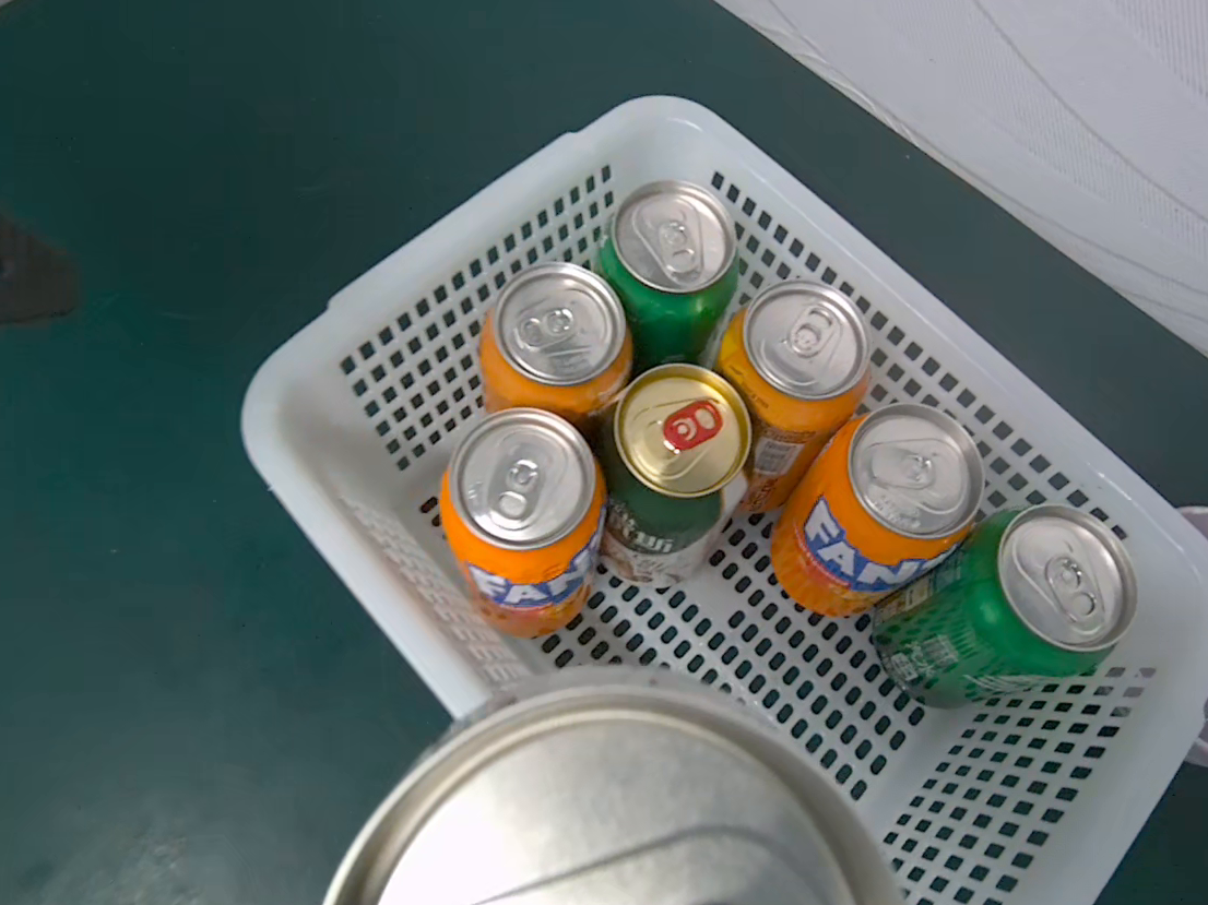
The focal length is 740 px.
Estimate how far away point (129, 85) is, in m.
0.491
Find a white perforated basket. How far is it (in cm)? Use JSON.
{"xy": [1006, 796], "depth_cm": 30.2}
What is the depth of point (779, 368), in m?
0.303
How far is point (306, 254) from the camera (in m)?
0.455
